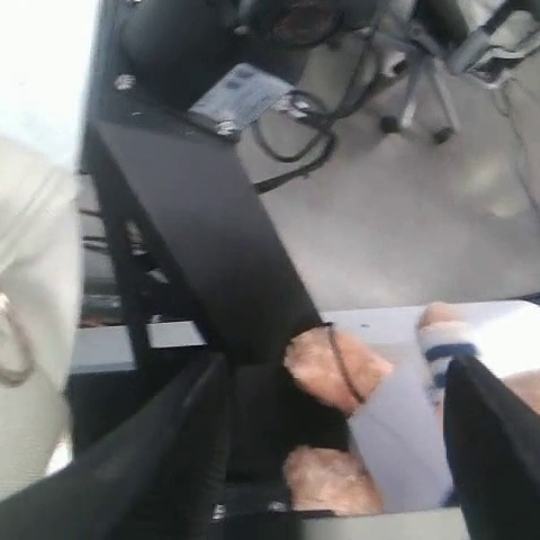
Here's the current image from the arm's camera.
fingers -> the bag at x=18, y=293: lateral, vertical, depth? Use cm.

Left: 9.2 cm, up: 0.2 cm, forward: 4.5 cm

